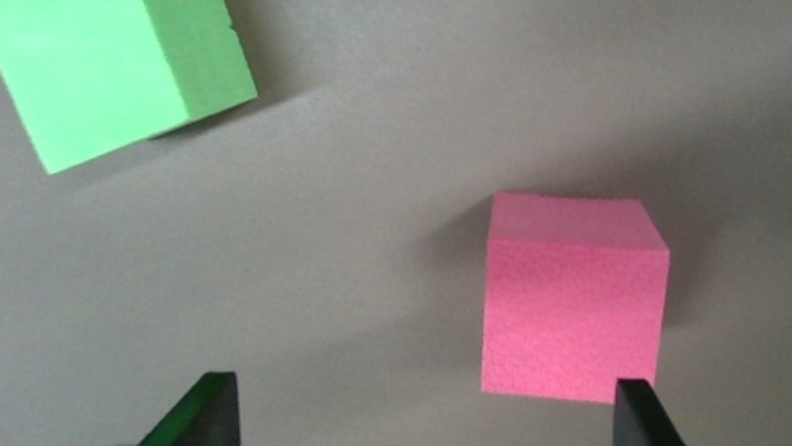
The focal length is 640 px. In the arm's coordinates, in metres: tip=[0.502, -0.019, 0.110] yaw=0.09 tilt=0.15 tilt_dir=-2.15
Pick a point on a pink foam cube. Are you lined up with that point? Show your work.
Pink foam cube: pixel (578, 268)
Going straight down, the gripper lands at: (469, 255)
Error right in the picture: about 0.043 m
Error up in the picture: about 0.017 m, after correcting for the viewing angle (in raw pixels, the point is below the landing spot)
Picture right, in the arm's axes = (cos(yaw), sin(yaw)) = (cos(0.09), sin(0.09)) = (0.996, 0.090)
Picture up, in the arm's axes = (-sin(yaw), cos(yaw)) = (-0.090, 0.996)
Move = error right * picture right + error up * picture up = 0.043 * (0.996, 0.090) + 0.017 * (-0.090, 0.996) = (0.041, 0.021) m
New position = tip + move = (0.502, -0.019) + (0.041, 0.021) = (0.543, 0.002) m
Distance to move = sqrt(0.041^2 + 0.021^2) = 0.046 m
Lined up (within 0.02 m)? 0.046 >= 0.02, so no
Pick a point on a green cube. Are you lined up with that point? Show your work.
Green cube: pixel (116, 50)
Going straight down, the gripper lands at: (469, 255)
Error right in the picture: about -0.109 m
Error up in the picture: about 0.091 m
Picture right, in the arm's axes = (cos(yaw), sin(yaw)) = (cos(0.09), sin(0.09)) = (0.996, 0.090)
Picture up, in the arm's axes = (-sin(yaw), cos(yaw)) = (-0.090, 0.996)
Move = error right * picture right + error up * picture up = -0.109 * (0.996, 0.090) + 0.091 * (-0.090, 0.996) = (-0.117, 0.081) m
New position = tip + move = (0.502, -0.019) + (-0.117, 0.081) = (0.385, 0.062) m
Distance to move = sqrt((-0.117)^2 + 0.081^2) = 0.142 m
Lined up (within 0.02 m)? 0.142 >= 0.02, so no
